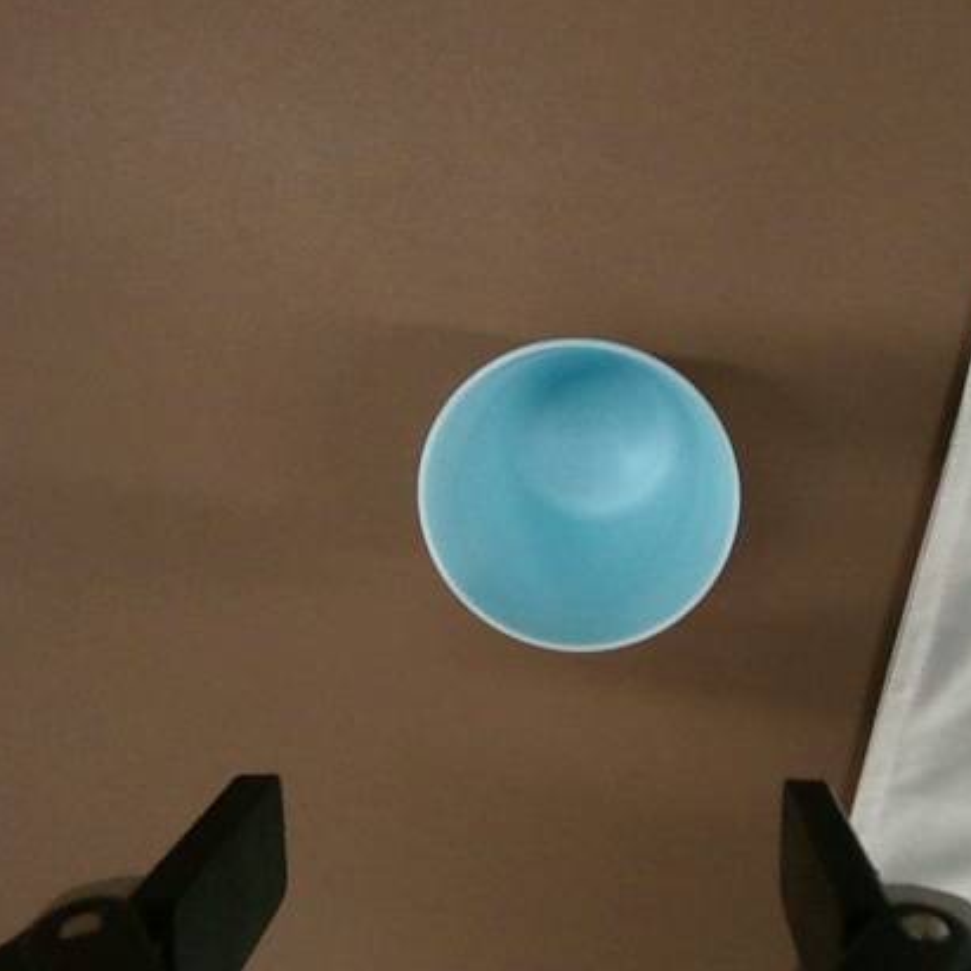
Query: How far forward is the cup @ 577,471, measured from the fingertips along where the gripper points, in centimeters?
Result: Approx. 14.3 cm
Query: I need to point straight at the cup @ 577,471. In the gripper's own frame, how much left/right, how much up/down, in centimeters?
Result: Right 0.6 cm and up 5.7 cm
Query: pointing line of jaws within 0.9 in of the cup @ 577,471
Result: No
